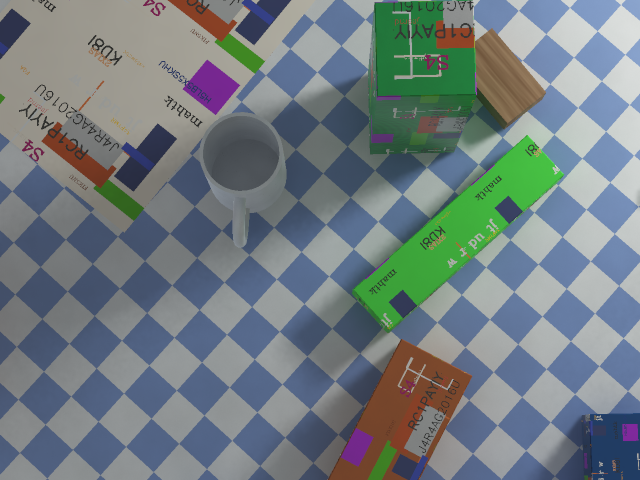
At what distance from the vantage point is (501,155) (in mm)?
1335

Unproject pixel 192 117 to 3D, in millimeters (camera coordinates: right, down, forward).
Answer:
(-111, -107, 1342)

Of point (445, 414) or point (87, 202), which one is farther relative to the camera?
point (87, 202)

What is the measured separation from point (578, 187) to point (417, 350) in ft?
0.71

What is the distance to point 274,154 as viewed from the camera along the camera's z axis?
1.33 metres

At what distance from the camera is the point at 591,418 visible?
1.26m

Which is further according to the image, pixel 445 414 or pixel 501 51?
pixel 501 51

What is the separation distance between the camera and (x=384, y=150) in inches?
51.98

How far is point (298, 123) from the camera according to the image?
1.34 metres

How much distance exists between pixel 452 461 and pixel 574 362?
0.438ft

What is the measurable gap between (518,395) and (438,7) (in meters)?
0.36

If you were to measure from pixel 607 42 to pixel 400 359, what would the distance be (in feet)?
1.13

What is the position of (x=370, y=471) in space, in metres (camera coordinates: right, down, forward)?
(0.040, 0.185, 1.232)

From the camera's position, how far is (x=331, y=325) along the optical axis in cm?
131.6

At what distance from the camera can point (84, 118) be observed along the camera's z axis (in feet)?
4.41

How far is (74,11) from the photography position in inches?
53.39

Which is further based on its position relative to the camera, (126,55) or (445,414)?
(126,55)
